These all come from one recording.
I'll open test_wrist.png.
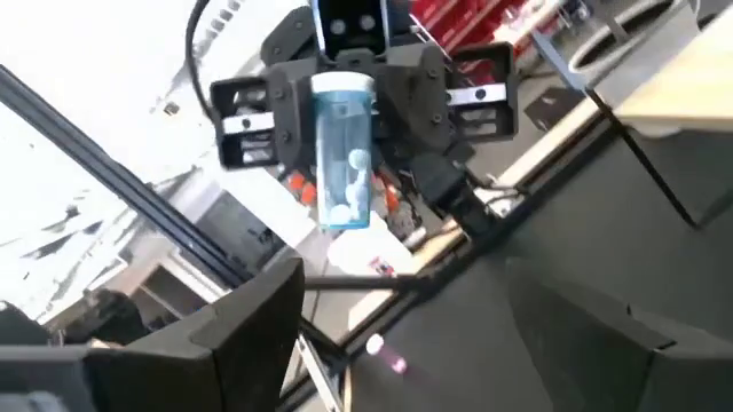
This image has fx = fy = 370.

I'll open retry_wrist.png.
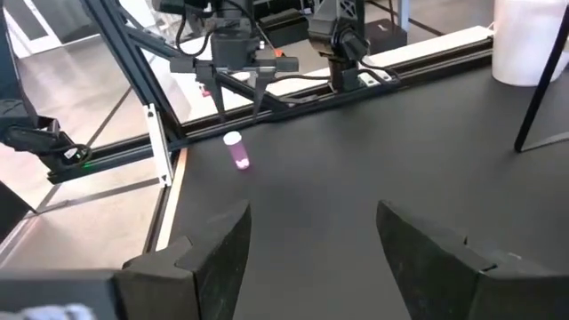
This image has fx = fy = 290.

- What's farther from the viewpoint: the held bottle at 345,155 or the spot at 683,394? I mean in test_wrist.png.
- the held bottle at 345,155
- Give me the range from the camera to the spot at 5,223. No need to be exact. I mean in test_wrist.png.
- about 317 centimetres
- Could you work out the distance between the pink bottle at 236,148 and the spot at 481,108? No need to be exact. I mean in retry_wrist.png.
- about 40 centimetres
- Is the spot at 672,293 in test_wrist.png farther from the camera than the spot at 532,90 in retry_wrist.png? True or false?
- false
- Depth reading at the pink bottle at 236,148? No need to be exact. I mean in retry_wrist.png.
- about 46 centimetres
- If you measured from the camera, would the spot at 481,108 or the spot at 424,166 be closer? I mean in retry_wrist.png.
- the spot at 424,166
